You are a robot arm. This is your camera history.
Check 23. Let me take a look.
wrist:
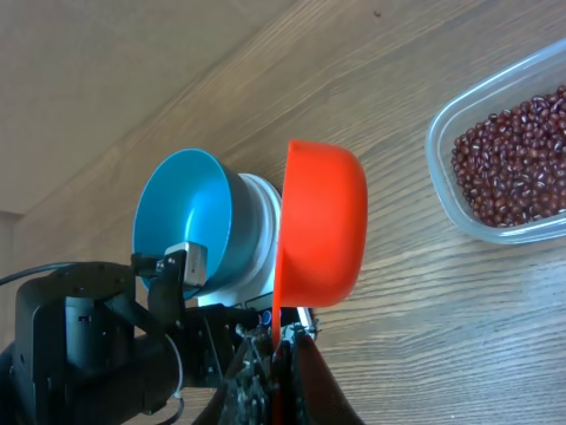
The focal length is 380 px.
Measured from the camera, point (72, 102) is 63cm away.
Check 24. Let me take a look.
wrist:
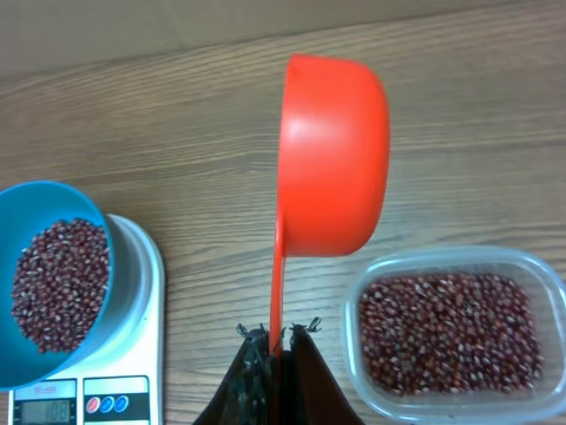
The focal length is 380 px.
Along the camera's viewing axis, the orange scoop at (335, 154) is 9cm out.
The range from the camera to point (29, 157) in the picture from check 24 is 48cm.
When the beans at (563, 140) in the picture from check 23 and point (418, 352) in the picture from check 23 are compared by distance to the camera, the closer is the beans at (563, 140) in the picture from check 23.
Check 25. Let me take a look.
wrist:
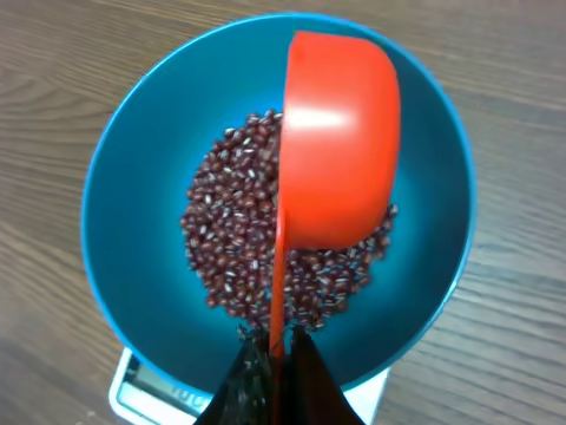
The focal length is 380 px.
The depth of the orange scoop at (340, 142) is 9cm.
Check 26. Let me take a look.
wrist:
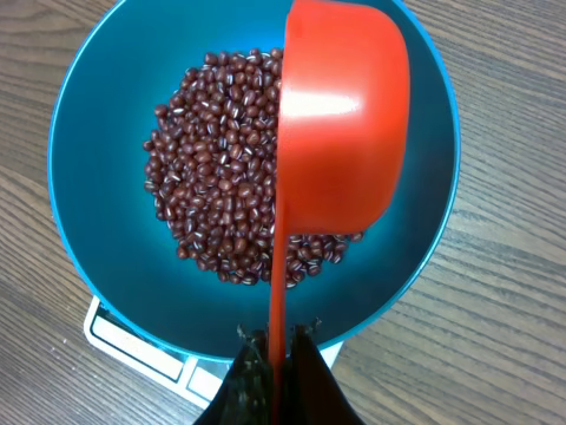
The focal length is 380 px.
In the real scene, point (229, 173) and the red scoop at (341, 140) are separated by 11cm, point to point.
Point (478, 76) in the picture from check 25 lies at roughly 26cm from the camera.
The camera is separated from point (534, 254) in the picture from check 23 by 30cm.
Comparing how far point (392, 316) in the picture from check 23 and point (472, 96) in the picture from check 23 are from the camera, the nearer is point (472, 96) in the picture from check 23.
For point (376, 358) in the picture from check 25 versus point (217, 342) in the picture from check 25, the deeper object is point (217, 342) in the picture from check 25.
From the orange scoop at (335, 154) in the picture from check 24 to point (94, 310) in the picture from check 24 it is 33cm.
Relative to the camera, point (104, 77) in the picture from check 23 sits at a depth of 59cm.
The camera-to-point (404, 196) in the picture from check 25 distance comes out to 20cm.
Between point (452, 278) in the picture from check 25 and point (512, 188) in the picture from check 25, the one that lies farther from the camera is point (512, 188) in the picture from check 25.
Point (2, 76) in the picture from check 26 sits 29cm from the camera.
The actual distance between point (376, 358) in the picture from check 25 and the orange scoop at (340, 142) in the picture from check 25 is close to 9cm.
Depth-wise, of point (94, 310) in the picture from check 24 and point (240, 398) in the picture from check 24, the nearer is point (240, 398) in the picture from check 24.
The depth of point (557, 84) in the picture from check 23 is 27cm.
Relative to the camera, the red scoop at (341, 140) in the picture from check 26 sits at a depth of 9cm.
